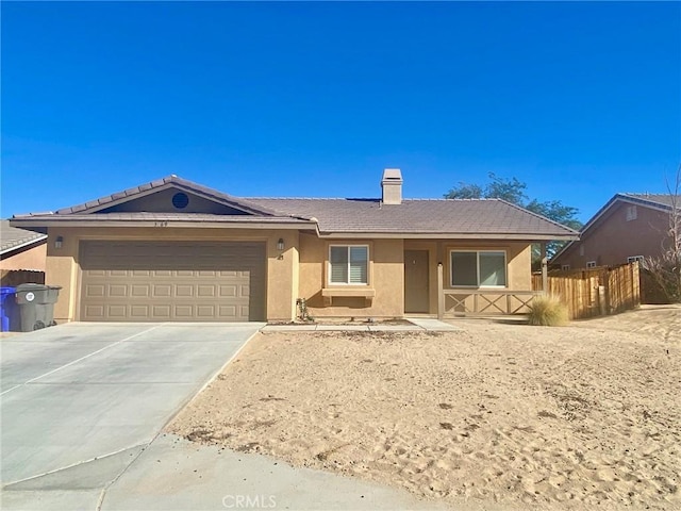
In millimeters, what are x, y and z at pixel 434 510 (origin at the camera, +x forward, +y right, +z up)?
(3178, 666, -1803)

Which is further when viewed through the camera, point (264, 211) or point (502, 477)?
point (264, 211)

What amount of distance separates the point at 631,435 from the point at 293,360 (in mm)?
5072

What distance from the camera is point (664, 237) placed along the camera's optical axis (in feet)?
62.8

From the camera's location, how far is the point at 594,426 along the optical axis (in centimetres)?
473

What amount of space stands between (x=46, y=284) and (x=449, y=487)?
12.4m

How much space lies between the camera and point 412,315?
50.1 feet

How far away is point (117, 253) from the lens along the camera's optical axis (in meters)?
12.7

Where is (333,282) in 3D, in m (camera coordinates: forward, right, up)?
(14.64, -0.23, -0.88)

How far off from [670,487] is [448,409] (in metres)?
2.25

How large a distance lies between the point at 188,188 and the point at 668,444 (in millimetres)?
12073

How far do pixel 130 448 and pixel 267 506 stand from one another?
1.80m

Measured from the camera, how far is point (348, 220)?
1555cm

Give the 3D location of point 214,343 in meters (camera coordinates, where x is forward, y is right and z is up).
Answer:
(9.19, -2.58, -1.80)

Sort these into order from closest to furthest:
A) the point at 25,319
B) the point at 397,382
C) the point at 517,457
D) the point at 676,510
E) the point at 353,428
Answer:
the point at 676,510 → the point at 517,457 → the point at 353,428 → the point at 397,382 → the point at 25,319

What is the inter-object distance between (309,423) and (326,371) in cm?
227

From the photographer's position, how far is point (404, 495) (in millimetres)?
3369

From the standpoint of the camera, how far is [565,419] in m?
4.93

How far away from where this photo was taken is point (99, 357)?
26.3 feet

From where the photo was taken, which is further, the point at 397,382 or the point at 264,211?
the point at 264,211

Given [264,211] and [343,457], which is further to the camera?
[264,211]

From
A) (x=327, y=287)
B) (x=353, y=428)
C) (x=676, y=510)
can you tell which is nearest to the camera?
(x=676, y=510)

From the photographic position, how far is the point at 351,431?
458cm
